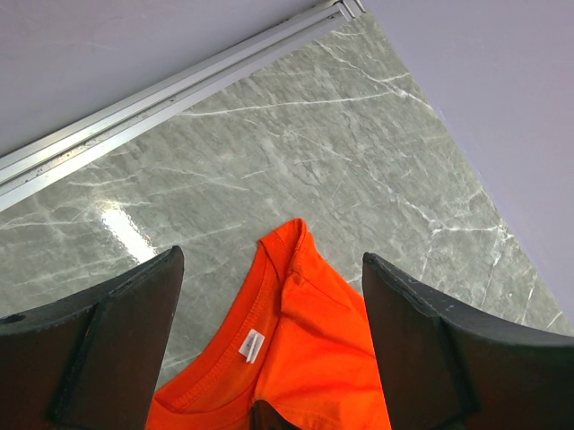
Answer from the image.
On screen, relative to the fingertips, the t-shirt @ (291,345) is lower.
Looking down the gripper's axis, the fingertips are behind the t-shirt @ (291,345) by 47 mm.
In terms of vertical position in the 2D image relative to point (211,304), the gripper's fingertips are further up.
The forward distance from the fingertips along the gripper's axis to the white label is 39 mm.
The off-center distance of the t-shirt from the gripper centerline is 12 mm to the right.
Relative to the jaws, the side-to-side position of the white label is 27 mm to the left.
